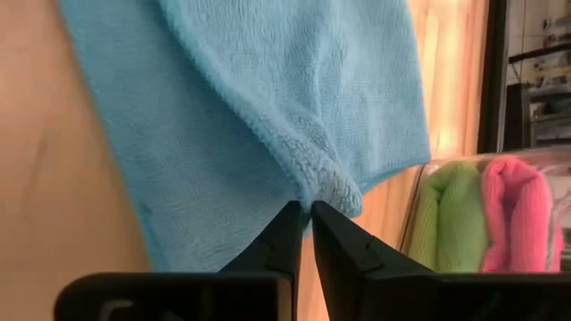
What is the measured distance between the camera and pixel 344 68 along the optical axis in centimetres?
15.4

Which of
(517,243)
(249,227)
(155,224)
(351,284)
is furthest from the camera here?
(517,243)

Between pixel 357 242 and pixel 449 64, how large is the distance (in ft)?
0.861

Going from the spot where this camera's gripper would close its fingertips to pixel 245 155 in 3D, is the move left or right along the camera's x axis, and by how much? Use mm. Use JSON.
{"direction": "left", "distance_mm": 26}

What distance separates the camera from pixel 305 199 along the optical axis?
11.0 cm

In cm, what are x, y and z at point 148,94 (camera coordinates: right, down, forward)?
(-4.5, -2.2, 9.5)

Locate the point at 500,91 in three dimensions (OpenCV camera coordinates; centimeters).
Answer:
(24.8, -8.1, 32.9)

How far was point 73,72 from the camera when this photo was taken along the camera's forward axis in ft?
0.278

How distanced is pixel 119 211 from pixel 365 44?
0.492 ft

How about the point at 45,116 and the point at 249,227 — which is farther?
the point at 249,227

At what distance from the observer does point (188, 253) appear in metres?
0.102

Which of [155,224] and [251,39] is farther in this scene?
[251,39]

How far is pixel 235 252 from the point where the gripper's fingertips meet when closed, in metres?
0.035

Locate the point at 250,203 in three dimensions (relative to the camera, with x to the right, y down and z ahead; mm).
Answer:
(-14, 17, 118)

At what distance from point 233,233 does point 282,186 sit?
2.8 centimetres

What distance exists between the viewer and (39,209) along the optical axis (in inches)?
3.15

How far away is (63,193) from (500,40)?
44.0 centimetres

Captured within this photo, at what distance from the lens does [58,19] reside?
82 millimetres

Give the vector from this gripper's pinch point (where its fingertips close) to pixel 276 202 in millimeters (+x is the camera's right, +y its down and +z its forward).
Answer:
(-14, -1, 14)

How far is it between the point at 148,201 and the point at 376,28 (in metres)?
0.156

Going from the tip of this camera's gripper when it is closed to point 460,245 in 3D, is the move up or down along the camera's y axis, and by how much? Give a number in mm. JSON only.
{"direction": "down", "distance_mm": 37}

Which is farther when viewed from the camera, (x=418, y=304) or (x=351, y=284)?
(x=351, y=284)

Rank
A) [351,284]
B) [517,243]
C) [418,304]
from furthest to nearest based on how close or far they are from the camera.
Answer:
[517,243], [351,284], [418,304]

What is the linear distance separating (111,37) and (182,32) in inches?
0.86

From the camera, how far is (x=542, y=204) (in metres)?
0.174

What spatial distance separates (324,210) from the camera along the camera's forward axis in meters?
0.097

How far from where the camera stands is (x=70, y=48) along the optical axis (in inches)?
3.31
